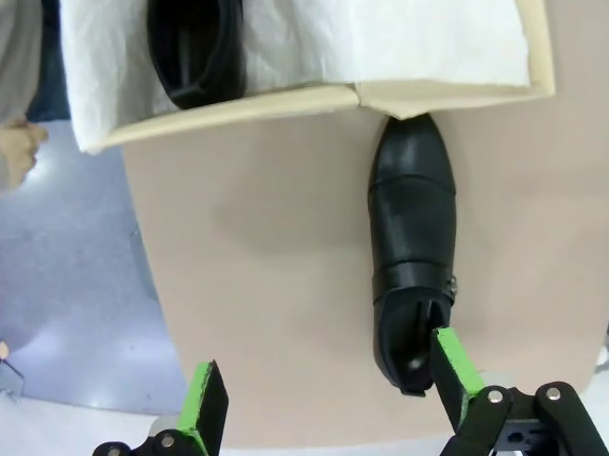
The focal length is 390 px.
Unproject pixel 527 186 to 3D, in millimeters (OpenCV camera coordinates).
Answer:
(245, -46, 375)

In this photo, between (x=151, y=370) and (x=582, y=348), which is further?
(x=151, y=370)

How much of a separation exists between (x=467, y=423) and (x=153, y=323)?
167.4 cm

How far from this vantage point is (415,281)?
1.017 ft

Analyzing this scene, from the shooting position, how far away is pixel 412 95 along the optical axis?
242 millimetres

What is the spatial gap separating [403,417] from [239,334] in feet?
0.836

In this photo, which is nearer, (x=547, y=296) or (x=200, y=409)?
(x=200, y=409)

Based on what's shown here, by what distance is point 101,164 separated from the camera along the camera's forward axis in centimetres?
133.2

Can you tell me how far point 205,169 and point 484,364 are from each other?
16.42 inches

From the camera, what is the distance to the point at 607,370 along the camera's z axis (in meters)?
1.502

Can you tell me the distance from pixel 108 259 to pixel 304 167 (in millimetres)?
1370

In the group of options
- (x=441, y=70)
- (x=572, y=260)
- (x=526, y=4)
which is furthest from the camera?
(x=572, y=260)

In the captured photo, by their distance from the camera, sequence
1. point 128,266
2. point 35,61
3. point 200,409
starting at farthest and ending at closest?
point 128,266 → point 35,61 → point 200,409

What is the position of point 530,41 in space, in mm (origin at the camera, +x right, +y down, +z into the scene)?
(223, -183, 304)

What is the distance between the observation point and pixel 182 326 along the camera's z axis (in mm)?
443

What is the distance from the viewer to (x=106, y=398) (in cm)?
177.4

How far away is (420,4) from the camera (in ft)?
0.819

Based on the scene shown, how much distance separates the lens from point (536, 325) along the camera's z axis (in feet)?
1.410

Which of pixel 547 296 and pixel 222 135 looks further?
pixel 547 296

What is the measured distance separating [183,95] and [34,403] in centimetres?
257.5

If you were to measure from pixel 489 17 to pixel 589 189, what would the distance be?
0.781ft

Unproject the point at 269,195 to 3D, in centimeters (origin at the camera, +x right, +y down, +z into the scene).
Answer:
(-3.5, -3.3, 38.9)

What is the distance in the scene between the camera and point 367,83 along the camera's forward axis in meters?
0.238
